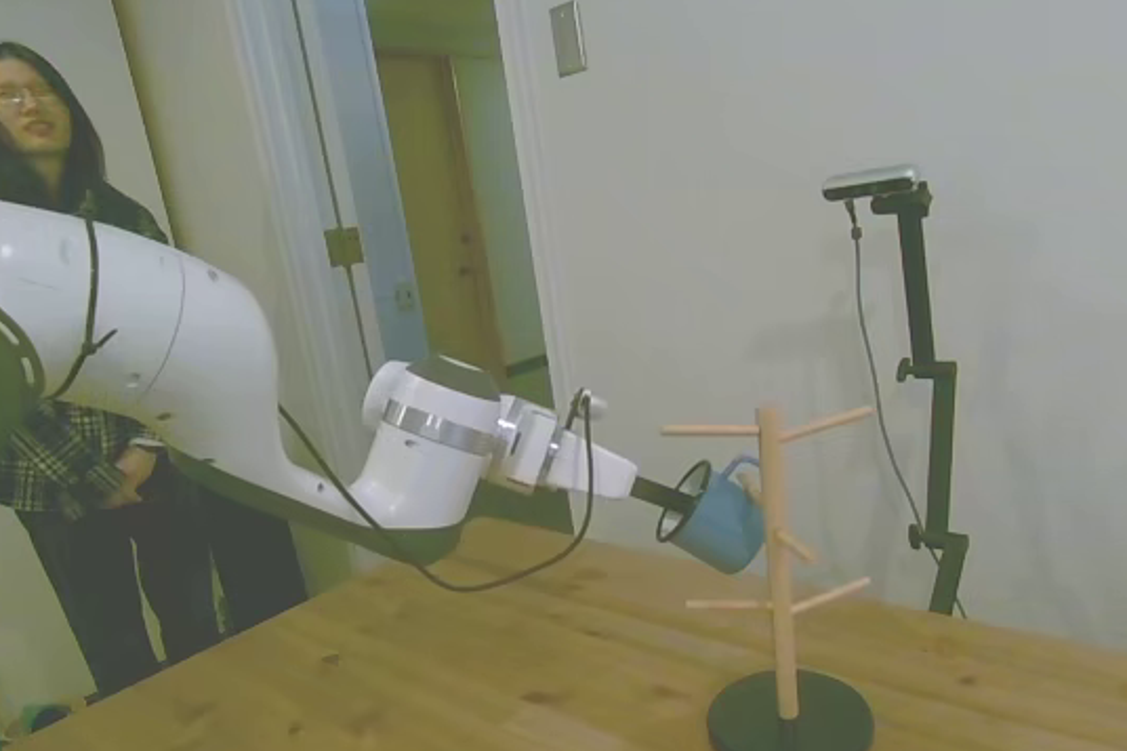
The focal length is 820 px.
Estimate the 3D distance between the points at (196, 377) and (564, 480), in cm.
31.4
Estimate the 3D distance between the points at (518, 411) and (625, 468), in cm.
12.7
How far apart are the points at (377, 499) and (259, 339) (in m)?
0.18
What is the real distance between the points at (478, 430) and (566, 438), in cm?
8.1
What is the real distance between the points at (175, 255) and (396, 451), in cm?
22.9
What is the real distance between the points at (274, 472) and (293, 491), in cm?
2.4
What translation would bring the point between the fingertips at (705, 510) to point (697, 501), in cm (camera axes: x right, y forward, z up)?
-1.0, -1.0, 0.9
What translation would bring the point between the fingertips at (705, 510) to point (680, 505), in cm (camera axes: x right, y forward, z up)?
-2.7, -1.4, 0.6
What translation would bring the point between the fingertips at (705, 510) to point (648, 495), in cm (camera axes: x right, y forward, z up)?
-5.8, -2.3, 1.7
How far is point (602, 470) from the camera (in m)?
0.72
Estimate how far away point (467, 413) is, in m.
0.68
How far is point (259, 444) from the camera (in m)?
0.56
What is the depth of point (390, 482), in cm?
67.4
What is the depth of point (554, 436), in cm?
73.5
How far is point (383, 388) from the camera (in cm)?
74.1
